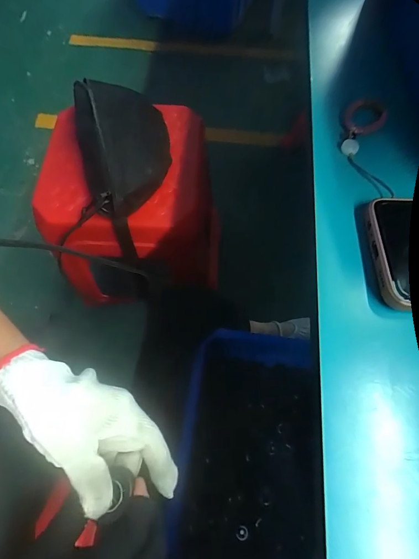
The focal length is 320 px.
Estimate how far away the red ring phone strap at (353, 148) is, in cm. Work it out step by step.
Edge pixels: (372, 99), (380, 197)
Actual size ~ 7.9 cm
Size in the image = sqrt((380 - 372)**2 + (197 - 99)**2) = 98 px
Depth = focal length * actual size / size in the image = 320 * 7.9 / 98 = 25.8 cm
